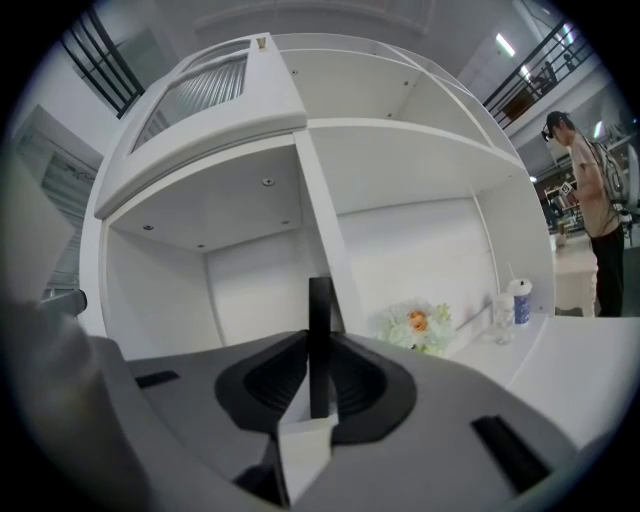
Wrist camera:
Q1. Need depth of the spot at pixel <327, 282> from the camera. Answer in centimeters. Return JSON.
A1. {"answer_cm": 11.0}

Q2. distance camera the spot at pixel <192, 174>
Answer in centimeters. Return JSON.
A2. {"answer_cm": 10.3}

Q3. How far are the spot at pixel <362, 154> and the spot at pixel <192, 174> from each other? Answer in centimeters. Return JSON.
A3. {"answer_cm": 18.8}

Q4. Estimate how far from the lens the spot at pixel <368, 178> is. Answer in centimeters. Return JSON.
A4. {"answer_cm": 22.5}

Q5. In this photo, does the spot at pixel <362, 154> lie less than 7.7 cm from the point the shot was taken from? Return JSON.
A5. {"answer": false}

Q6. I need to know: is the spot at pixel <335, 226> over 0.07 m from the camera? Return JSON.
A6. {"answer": true}

